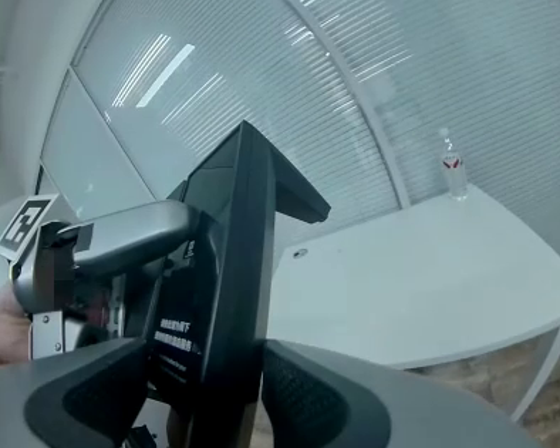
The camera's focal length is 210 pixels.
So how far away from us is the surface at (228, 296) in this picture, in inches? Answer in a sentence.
The surface at (228, 296) has a depth from the camera of 3.8 in.
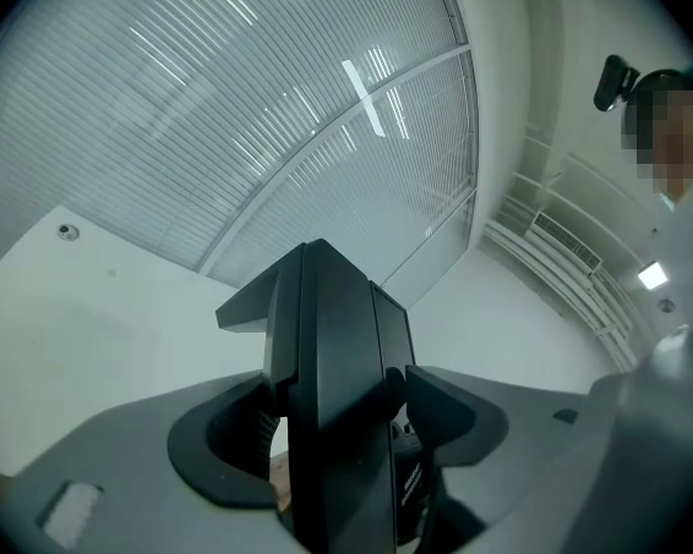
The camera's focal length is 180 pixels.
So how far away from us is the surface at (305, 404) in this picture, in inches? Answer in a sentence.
The surface at (305, 404) has a depth from the camera of 2.8 in.
